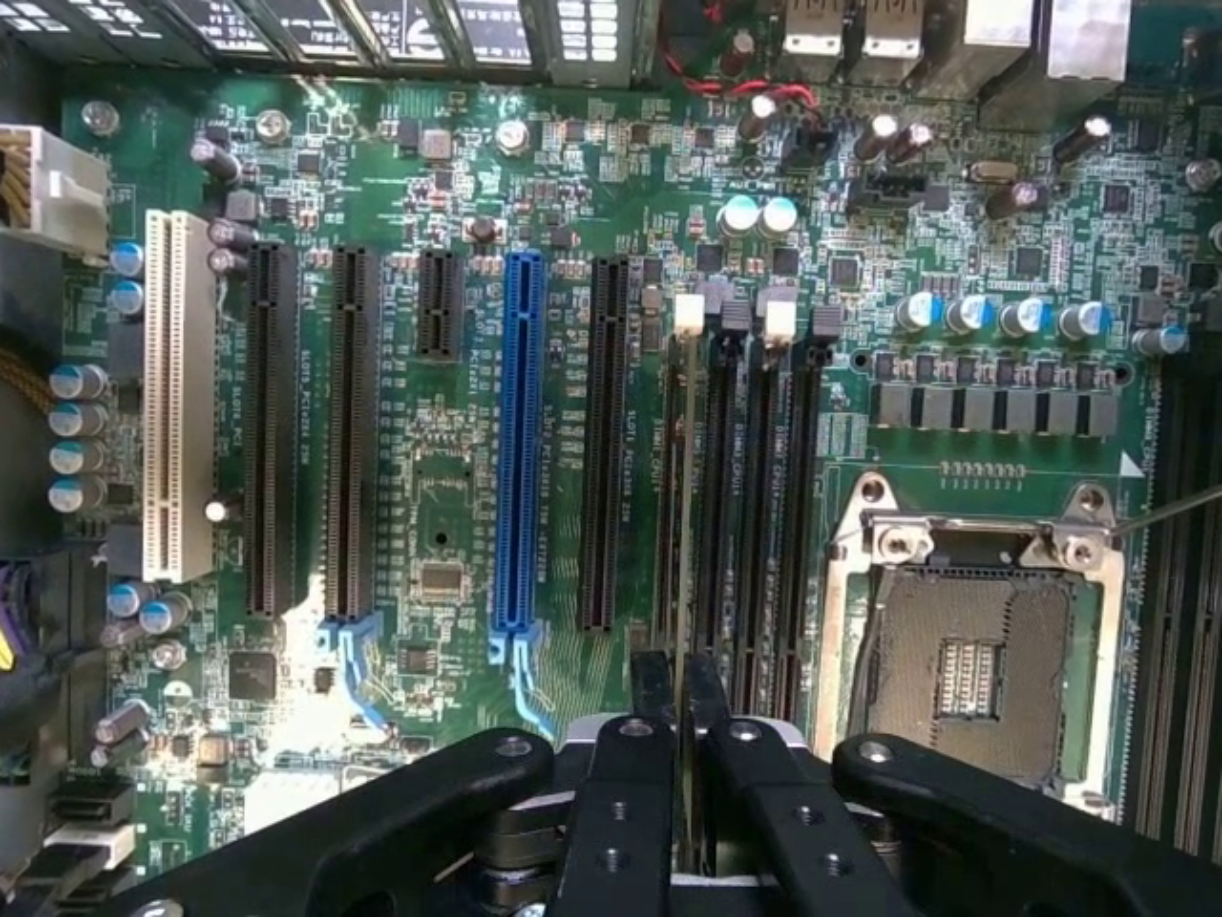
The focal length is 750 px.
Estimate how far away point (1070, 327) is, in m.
0.182
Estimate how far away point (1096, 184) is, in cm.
18.3
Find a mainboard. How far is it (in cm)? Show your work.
Position in the image: (575, 373)
Opposite edges: (105, 470), (1146, 482)
Size in the image = sqrt((1146 - 105)^2 + (482 - 470)^2) = 1041 px
Real size ≈ 26.0 cm
Depth = focal length * real size / size in the image = 750 * 26.0 / 1041 = 18.7 cm
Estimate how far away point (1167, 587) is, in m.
0.188
